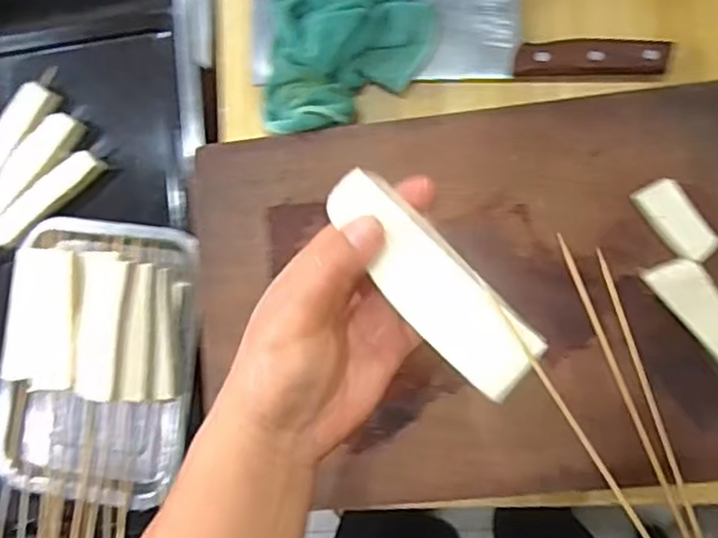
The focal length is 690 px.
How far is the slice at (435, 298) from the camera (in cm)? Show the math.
Endpoints: (334, 186), (521, 379)
Physical size ≈ 12.9 cm
Size in pixels = √((521 - 334)² + (379 - 186)²) = 269 px
Distance = focal length × physical size / size in pixels = 690 × 12.9 / 269 = 33.1 cm
